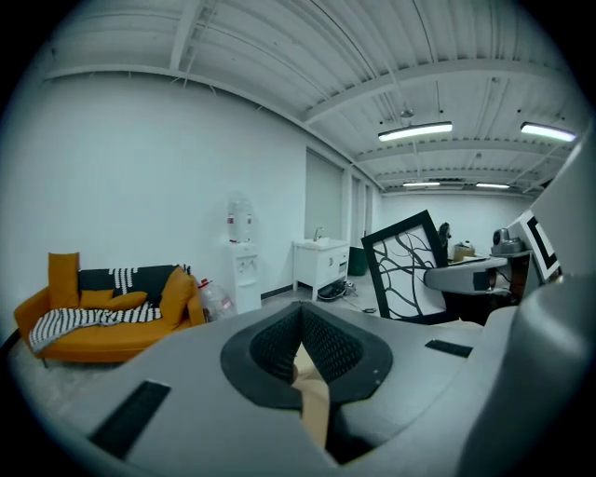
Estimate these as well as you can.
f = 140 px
In this image, the depth of pixel x=293, y=162 is roughly 2.20 meters.
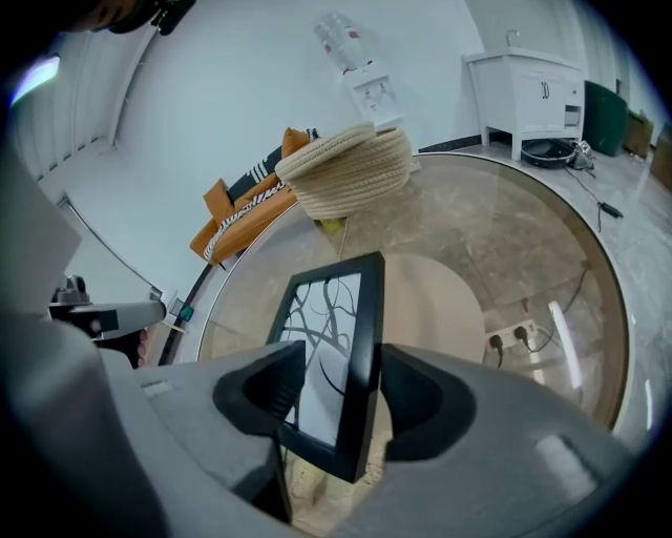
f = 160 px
In this image, the depth of pixel x=421, y=260 is roughly 0.43 meters.
